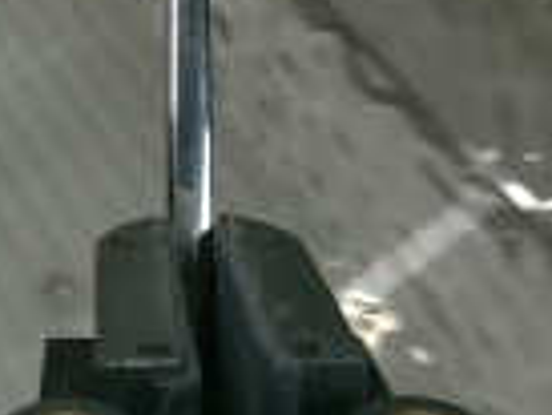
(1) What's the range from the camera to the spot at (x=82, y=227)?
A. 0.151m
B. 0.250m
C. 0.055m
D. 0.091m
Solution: B.
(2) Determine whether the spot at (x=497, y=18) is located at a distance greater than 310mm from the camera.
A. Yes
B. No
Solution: B.
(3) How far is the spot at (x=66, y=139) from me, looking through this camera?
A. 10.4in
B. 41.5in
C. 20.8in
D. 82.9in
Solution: A.
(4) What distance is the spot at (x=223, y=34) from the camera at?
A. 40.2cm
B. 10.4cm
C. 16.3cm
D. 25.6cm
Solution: D.
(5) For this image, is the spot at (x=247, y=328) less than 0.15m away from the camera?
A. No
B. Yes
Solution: B.
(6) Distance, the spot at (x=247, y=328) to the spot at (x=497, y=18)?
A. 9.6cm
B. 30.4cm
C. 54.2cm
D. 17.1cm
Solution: D.
